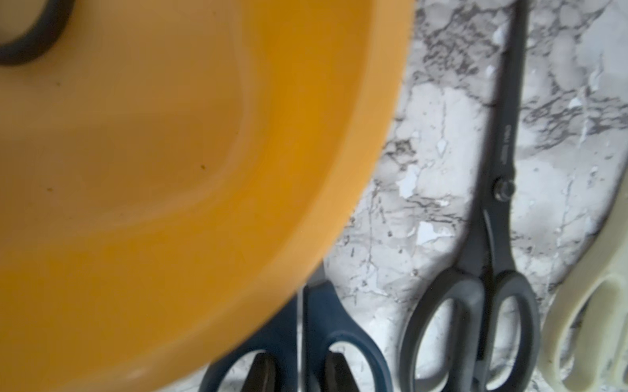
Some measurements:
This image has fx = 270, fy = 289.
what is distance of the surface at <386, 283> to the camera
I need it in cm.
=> The surface at <386, 283> sits about 11.5 cm away.
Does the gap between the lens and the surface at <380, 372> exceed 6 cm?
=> Yep.
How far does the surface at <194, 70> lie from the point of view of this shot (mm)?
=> It's 86 mm away.
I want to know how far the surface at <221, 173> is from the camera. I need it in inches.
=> Looks like 3.5 in.
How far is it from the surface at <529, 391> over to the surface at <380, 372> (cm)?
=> 13.1 cm or so.
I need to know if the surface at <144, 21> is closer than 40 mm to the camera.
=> Nope.
